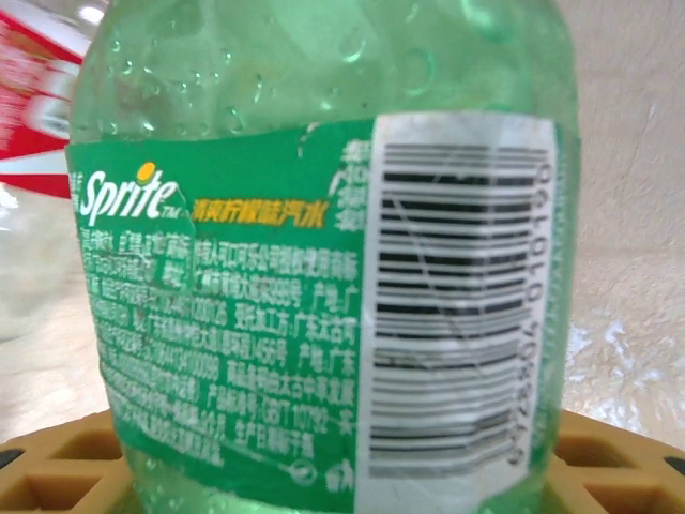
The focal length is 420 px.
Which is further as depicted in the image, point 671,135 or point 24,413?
point 24,413

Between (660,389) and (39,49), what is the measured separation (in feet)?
0.544

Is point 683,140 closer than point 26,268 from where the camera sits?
Yes

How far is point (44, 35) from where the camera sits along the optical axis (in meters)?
0.078

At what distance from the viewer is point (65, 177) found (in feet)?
0.300

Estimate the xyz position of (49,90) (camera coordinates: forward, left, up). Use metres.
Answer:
(0.082, 0.057, 0.032)

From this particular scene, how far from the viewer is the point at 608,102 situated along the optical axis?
109 mm

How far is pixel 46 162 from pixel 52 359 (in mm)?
88

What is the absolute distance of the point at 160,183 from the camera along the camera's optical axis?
5.0cm

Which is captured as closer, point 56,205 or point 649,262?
point 649,262

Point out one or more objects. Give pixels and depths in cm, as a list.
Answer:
- green Sprite bottle (321,268): 4.3 cm

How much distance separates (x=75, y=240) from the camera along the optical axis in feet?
0.456

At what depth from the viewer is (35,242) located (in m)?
0.141

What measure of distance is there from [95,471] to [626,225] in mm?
128

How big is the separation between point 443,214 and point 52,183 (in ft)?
0.288

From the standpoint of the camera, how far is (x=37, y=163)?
0.283 ft

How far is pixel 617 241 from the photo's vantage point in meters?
0.112

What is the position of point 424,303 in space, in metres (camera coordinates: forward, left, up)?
(0.043, -0.009, -0.005)
